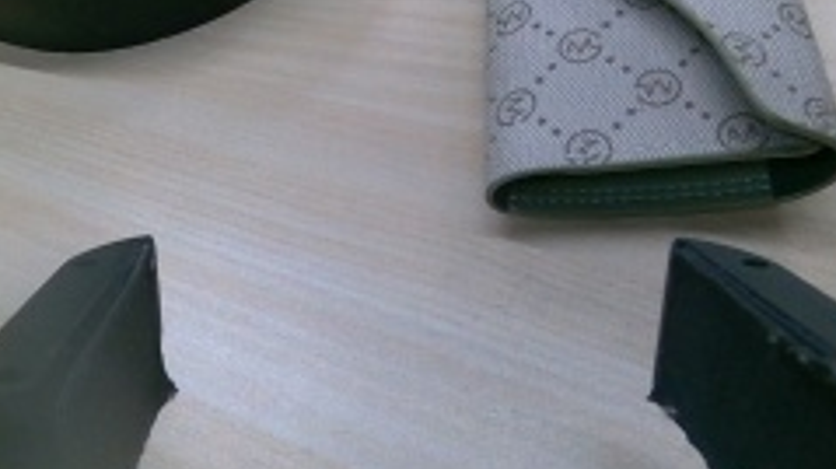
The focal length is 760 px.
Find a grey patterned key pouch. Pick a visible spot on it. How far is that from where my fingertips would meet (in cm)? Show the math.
Where the fingertips would meet: pixel (401, 281), depth ≈ 11.2 cm
Grey patterned key pouch: pixel (648, 12), depth ≈ 15.2 cm
Forward = object depth − fingertip depth = 15.2 − 11.2 = 4.0 cm
Right of the fingertips ≈ 5.3 cm
Down from the fingertips ≈ -5.2 cm
Straight-line distance = √(forward² + right² + down²) = √(4.0² + 5.3² + (-5.2)²) = 8.4 cm
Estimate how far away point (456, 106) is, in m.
0.180
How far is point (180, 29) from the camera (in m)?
0.215
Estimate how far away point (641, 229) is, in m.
0.154
